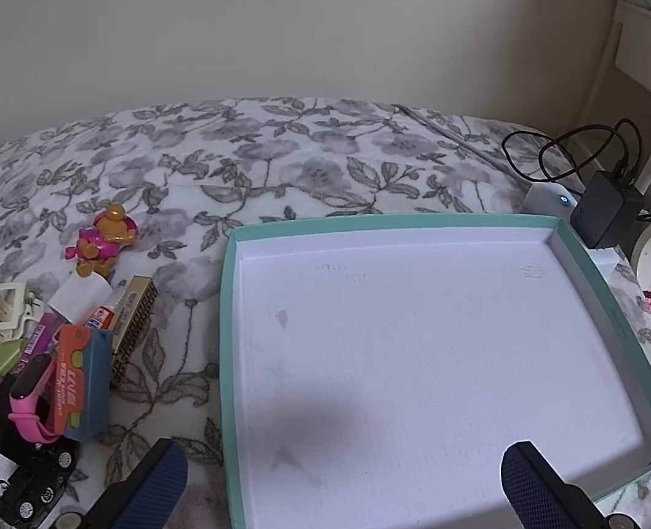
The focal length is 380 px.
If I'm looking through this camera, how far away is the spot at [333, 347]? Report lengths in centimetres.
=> 24.0 cm.
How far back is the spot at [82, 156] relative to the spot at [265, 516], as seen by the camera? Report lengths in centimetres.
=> 26.8 cm.
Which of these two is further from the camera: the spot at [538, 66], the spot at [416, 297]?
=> The spot at [538, 66].
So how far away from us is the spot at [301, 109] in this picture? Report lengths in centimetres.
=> 48.8 cm.
